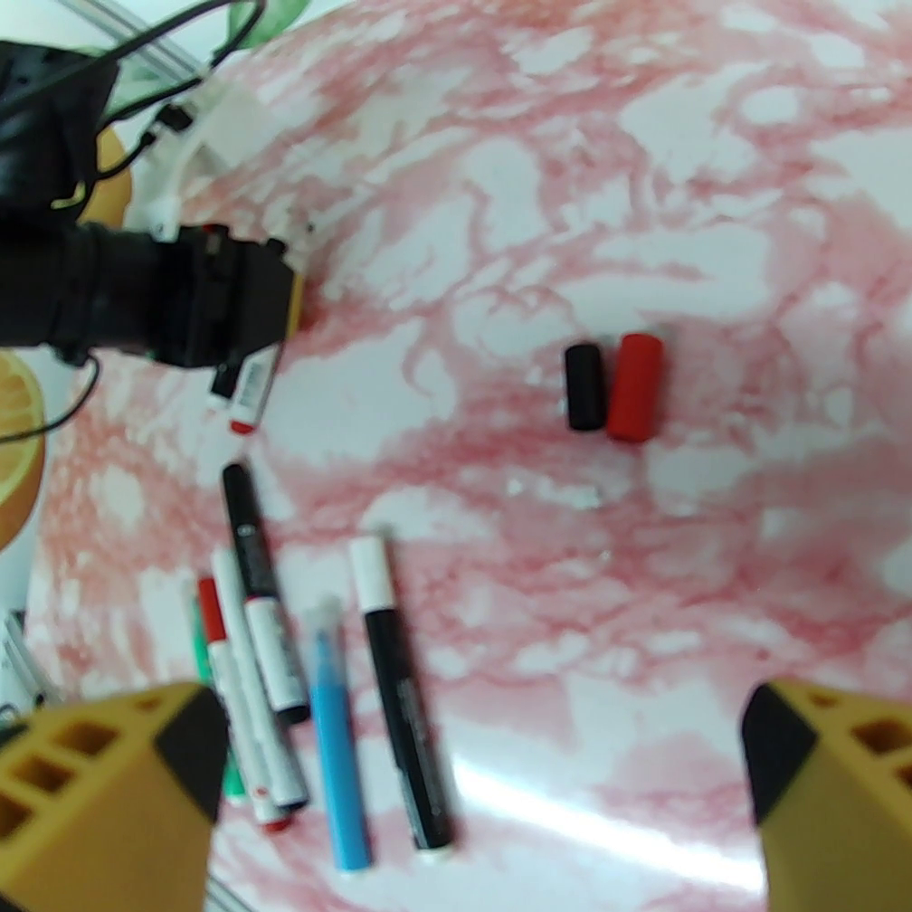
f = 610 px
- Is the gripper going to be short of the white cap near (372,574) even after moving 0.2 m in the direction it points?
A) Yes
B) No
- B) No
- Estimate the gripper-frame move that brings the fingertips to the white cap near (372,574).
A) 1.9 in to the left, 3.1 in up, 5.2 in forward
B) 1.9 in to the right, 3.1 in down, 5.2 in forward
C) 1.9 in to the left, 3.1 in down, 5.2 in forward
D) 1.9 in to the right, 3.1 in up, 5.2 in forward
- C) 1.9 in to the left, 3.1 in down, 5.2 in forward
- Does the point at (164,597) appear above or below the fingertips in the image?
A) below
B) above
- B) above
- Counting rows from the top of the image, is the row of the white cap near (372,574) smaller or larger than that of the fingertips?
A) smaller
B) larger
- A) smaller
